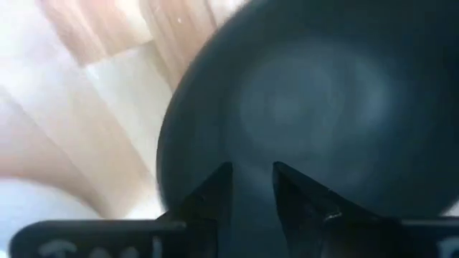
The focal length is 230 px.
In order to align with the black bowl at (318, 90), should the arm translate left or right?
right
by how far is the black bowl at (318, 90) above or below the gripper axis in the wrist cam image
1.1 inches up
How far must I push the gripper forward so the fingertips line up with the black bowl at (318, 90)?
around 1.9 inches
